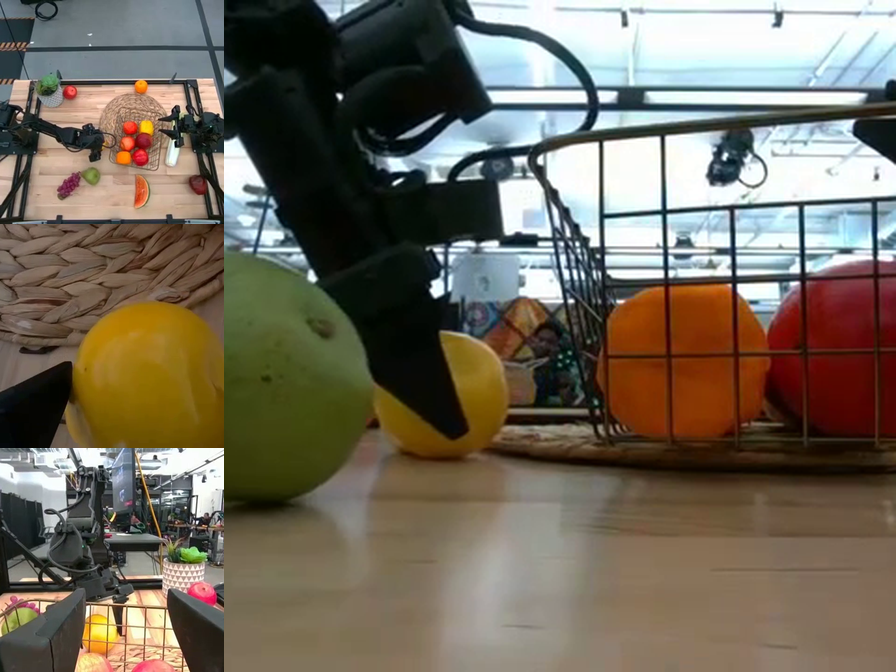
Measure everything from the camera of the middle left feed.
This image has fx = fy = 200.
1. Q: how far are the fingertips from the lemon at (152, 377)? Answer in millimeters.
31 mm
